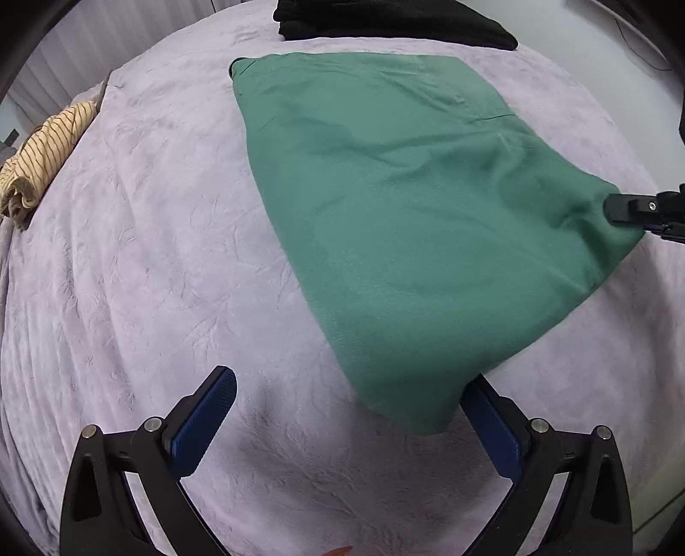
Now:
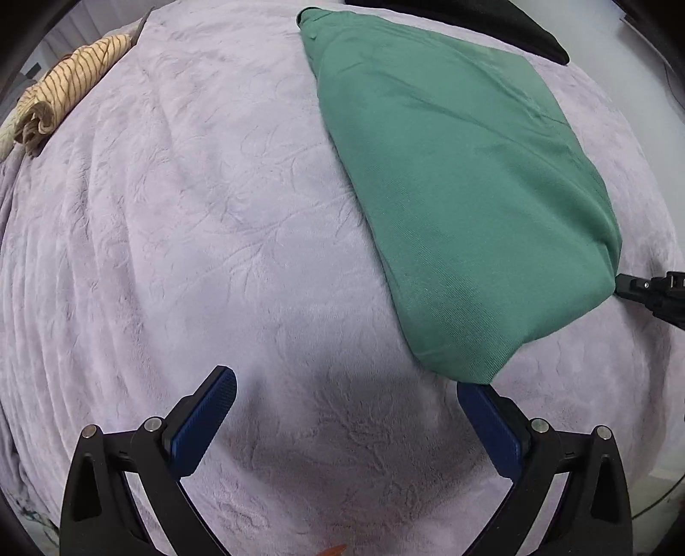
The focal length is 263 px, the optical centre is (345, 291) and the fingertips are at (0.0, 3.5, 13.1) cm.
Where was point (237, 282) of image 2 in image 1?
[199, 354]
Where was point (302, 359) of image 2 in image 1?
[262, 420]
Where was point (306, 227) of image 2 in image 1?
[252, 295]
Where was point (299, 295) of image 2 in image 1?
[253, 361]
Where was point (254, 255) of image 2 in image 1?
[211, 327]
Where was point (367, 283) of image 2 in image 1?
[312, 341]
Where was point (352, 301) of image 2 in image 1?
[301, 361]
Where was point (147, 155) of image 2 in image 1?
[115, 234]
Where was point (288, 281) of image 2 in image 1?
[242, 349]
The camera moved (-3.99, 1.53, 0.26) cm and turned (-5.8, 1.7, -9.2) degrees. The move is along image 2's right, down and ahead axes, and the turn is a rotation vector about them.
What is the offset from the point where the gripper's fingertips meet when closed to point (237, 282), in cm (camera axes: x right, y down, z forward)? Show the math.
Match in image 1: (199, 354)
Lens distortion: too large to triangulate
Estimated depth ~ 15.0 cm
Right of the camera ~ -6.5 cm
Down from the camera ~ -0.5 cm
Offset = (right, down, depth) - fingertips = (-6.5, -0.5, 15.0) - (0.0, 3.5, 13.1) = (-6.5, -4.0, 1.9) cm
If I closed now, would that point be between the fingertips? no
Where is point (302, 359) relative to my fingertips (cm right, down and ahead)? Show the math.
Match in image 1: (262, 420)
Lens distortion: too large to triangulate
Estimated depth ~ 13.8 cm
Right of the camera = (x - centre x) * depth / focal length = (302 - 345) * 13.8 / 263 = -2.3 cm
Down from the camera = (y - centre y) * depth / focal length = (359 - 291) * 13.8 / 263 = 3.6 cm
Offset = (right, down, depth) - fingertips = (-2.3, 3.6, 13.8) - (0.0, 3.5, 13.1) = (-2.3, 0.1, 0.7) cm
If I closed now, would that point be between the fingertips? maybe
